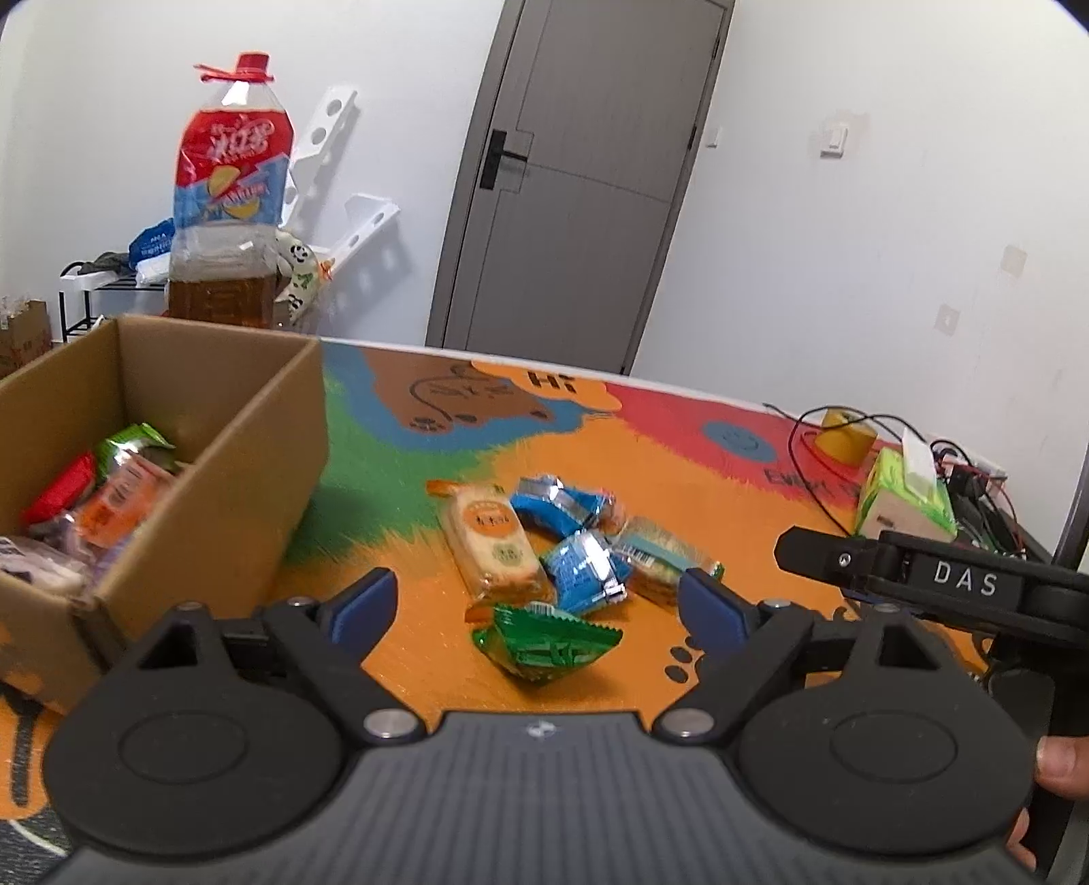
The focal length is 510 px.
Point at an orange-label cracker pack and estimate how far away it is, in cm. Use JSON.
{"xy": [491, 539], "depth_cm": 26.2}
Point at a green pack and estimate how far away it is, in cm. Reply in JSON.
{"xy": [548, 642], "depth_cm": 19.4}
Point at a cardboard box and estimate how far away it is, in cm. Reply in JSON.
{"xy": [225, 476], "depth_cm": 14.7}
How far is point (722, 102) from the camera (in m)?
1.490
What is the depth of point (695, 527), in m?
0.361
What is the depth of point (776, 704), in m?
0.060
